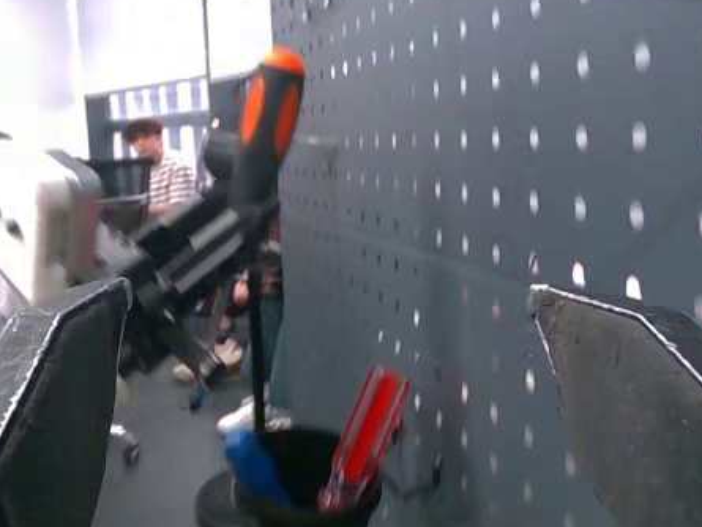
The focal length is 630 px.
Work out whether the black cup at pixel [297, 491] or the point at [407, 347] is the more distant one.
point at [407, 347]

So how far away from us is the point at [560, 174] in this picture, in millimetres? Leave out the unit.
254

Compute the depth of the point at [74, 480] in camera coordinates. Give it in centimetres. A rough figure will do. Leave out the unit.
7

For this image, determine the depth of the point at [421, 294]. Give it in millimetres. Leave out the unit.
372

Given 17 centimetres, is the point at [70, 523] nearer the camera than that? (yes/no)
Yes.

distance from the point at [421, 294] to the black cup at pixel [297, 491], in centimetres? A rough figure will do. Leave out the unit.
13

